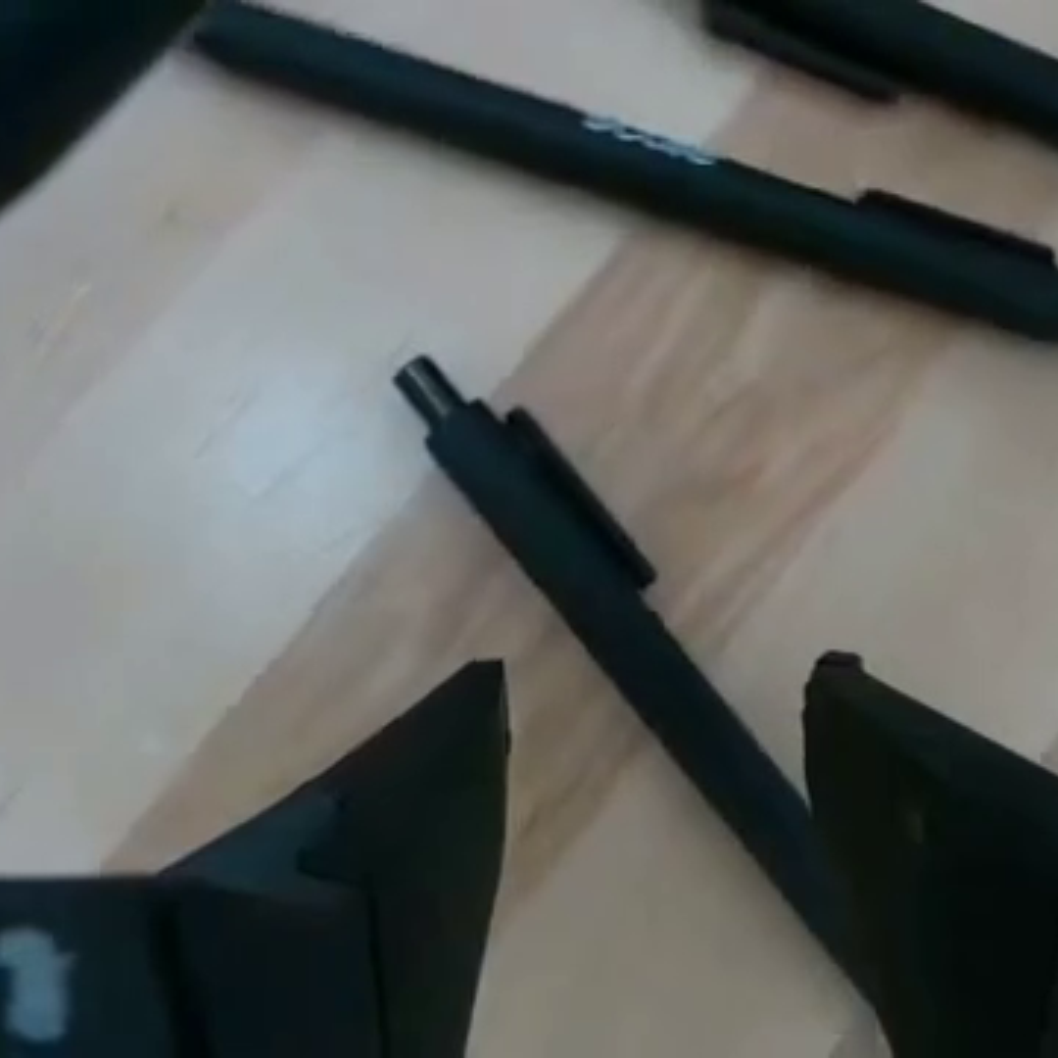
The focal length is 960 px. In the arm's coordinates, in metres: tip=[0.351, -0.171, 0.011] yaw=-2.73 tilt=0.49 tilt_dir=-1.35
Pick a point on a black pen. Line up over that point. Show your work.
Black pen: at (601, 574)
Where the gripper would land: (644, 699)
Gap right in the image ≈ -0.005 m
Gap up in the image ≈ 0.015 m
Image right, in the arm's axes = (cos(yaw), sin(yaw)) = (cos(-2.73), sin(-2.73)) = (-0.916, -0.400)
Image up, in the arm's axes = (-sin(yaw), cos(yaw)) = (0.400, -0.916)
Move = gap right · image right + gap up · image up = -0.005 · (-0.916, -0.400) + 0.015 · (0.400, -0.916) = (0.011, -0.012) m
Target = tip + move = (0.351, -0.171) + (0.011, -0.012) = (0.362, -0.183) m
Length of the move = √(0.011² + (-0.012)²) = 0.016 m
Lined up already (within 0.02 m)? 0.016 < 0.02, so yes
